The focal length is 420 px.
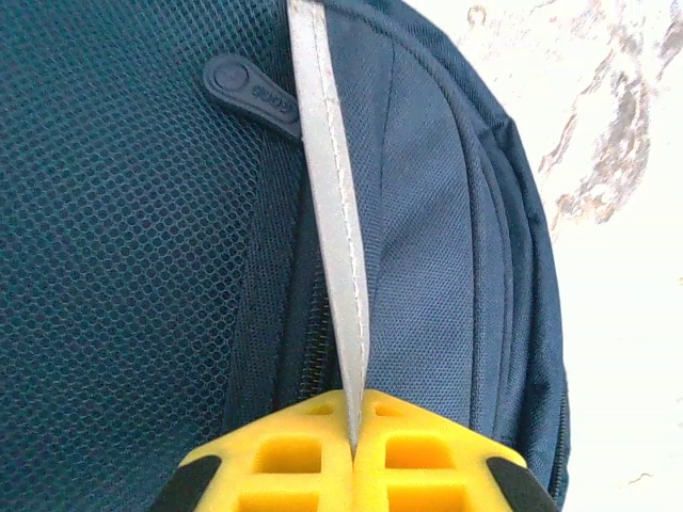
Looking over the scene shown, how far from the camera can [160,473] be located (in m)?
0.086

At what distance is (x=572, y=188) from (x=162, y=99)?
0.800 feet

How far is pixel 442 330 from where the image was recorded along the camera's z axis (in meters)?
0.118

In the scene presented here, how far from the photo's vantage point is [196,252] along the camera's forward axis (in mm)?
94

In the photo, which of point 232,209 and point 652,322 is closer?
point 232,209

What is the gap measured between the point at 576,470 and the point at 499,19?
0.278m

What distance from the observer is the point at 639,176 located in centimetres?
28.2

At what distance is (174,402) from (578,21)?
12.11 inches

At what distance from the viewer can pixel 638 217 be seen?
282 mm

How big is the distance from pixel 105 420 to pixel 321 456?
5.0 centimetres

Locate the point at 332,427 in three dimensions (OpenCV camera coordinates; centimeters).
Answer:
(-0.2, 3.0, 7.3)

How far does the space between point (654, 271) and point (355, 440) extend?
308mm

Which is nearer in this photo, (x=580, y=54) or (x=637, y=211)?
(x=580, y=54)

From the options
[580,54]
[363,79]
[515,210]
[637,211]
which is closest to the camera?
[363,79]

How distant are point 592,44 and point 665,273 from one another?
0.165 meters

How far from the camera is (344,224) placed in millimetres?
74

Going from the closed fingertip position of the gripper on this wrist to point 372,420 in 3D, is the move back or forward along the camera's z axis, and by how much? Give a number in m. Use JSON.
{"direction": "back", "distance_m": 0.018}

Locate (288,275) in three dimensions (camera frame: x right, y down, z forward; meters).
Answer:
(-0.014, 0.005, 0.099)

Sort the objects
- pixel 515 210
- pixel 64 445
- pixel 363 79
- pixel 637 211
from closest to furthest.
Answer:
pixel 64 445, pixel 363 79, pixel 515 210, pixel 637 211

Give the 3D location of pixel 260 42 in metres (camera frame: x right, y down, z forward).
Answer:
(-0.022, -0.056, 0.108)

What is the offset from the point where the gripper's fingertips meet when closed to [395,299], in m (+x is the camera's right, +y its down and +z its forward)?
(0.011, -0.024, 0.017)

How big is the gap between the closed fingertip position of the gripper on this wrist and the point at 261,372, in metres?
0.023

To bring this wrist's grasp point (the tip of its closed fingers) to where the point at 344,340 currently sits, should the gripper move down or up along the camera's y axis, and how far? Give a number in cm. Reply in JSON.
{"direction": "up", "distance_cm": 2.1}

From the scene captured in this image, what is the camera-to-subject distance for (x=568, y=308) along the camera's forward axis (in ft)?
0.845

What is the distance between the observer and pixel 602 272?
0.883 ft

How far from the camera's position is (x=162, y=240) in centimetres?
9.1

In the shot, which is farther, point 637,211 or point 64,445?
point 637,211
